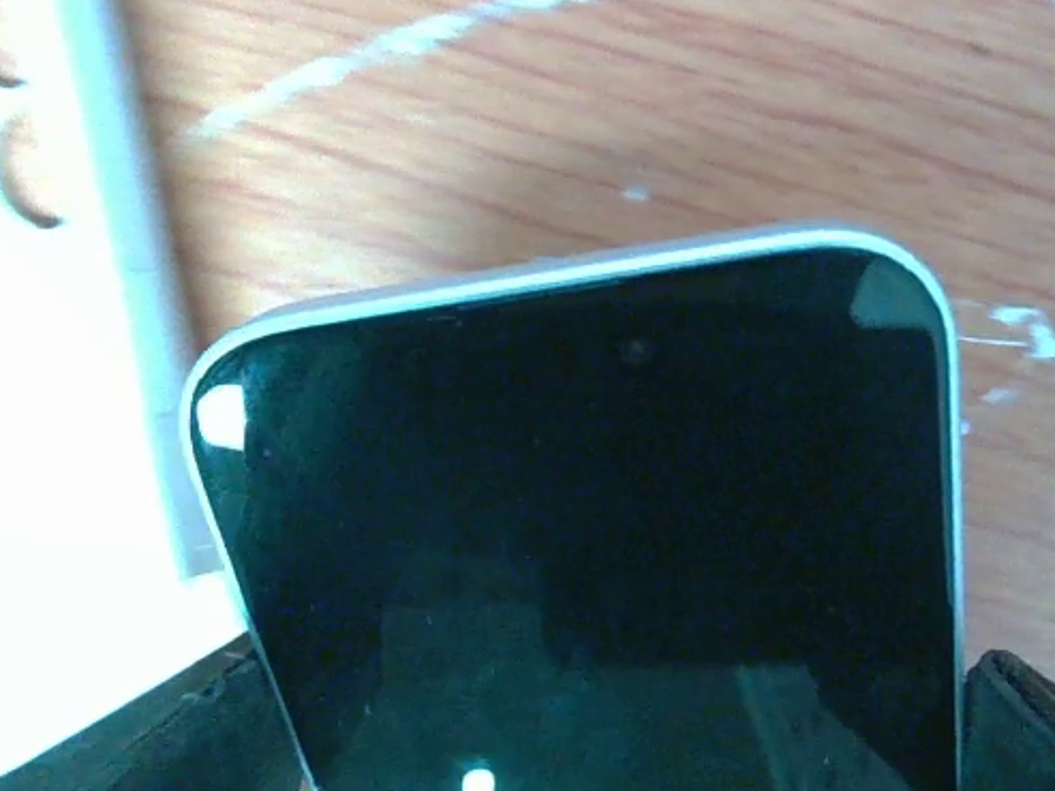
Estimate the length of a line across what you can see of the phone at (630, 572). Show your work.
True size ≈ 7.1 cm
Edge pixels: (237, 581), (962, 566)
Size in the image = √((962 − 237)² + (581 − 566)²) = 725 px
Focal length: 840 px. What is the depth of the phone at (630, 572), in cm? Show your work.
Depth = focal length × true size / size in the image = 840 × 7.1 / 725 = 8.2 cm
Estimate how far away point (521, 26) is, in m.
0.097
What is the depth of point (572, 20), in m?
0.096
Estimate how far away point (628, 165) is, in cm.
9.9
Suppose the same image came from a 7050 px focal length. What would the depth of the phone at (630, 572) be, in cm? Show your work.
Depth = focal length × true size / size in the image = 7050 × 7.1 / 725 = 69.0 cm
